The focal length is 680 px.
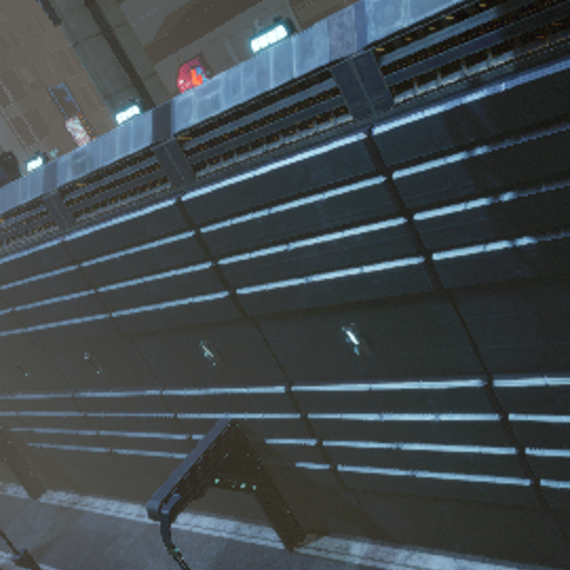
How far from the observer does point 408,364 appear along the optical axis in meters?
15.9

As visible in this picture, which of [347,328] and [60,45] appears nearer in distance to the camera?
[347,328]

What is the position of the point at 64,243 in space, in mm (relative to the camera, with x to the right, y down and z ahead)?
(-6854, -1360, 21145)

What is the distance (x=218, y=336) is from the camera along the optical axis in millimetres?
19548

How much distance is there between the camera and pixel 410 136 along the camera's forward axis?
39.8 ft

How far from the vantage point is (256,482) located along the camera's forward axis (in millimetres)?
21649

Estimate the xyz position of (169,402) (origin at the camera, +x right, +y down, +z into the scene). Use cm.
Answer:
(-379, 379, 2287)

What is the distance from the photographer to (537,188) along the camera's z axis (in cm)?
1140

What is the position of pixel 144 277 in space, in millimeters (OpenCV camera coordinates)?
(-4054, -288, 19719)

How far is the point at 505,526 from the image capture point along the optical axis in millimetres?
17217

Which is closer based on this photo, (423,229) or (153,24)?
(423,229)

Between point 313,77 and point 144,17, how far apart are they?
768 inches

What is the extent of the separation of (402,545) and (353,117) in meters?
13.2

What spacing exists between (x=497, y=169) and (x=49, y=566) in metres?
25.6

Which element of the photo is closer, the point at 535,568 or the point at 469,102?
the point at 469,102

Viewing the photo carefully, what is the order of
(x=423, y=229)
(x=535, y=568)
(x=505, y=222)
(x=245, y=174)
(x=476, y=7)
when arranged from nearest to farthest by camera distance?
(x=476, y=7) → (x=505, y=222) → (x=423, y=229) → (x=245, y=174) → (x=535, y=568)

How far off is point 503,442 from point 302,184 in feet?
23.8

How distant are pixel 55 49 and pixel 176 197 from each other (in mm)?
37493

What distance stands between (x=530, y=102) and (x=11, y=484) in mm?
36076

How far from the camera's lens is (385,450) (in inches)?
702

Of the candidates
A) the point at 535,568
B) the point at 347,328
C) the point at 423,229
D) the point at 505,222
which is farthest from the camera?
the point at 535,568

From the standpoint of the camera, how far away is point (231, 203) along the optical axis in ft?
51.8

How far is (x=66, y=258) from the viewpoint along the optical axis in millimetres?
21417
